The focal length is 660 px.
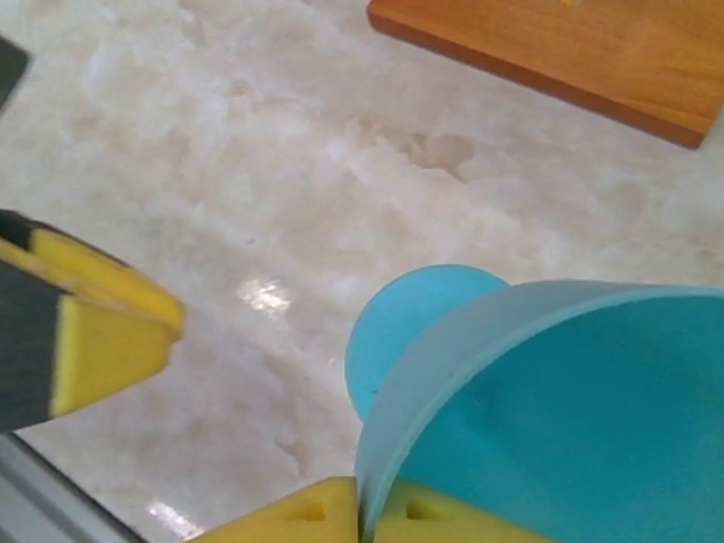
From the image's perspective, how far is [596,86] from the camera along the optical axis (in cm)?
35.8

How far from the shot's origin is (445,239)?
0.37 metres

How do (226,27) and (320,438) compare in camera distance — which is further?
(226,27)

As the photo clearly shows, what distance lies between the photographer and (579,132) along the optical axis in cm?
37.4

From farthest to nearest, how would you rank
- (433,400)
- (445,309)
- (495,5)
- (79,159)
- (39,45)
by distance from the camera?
(39,45)
(79,159)
(495,5)
(445,309)
(433,400)

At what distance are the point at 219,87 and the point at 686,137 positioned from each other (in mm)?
290

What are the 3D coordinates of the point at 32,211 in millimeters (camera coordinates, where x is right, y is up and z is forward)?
(-229, 42, 451)

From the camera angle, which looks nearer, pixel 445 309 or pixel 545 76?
pixel 445 309

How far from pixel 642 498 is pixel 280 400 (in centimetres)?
25.5

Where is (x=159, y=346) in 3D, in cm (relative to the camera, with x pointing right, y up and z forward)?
(-6.2, -2.3, 20.2)

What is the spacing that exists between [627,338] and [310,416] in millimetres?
253

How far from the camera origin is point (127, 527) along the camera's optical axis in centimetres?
37.1

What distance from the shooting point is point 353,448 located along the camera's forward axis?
0.35 metres

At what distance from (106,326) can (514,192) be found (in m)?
0.25

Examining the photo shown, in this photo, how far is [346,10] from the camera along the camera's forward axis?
1.435 feet

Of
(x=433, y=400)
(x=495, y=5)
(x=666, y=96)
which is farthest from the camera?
(x=495, y=5)

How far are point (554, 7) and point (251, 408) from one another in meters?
0.29

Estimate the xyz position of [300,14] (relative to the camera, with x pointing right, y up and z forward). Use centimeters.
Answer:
(-4.2, 17.6, 44.6)

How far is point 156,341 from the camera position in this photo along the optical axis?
0.658 feet

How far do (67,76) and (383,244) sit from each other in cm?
28.2

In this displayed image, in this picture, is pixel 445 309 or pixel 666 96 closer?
pixel 445 309

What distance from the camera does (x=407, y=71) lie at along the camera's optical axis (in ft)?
1.35

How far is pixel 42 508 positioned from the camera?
384 millimetres
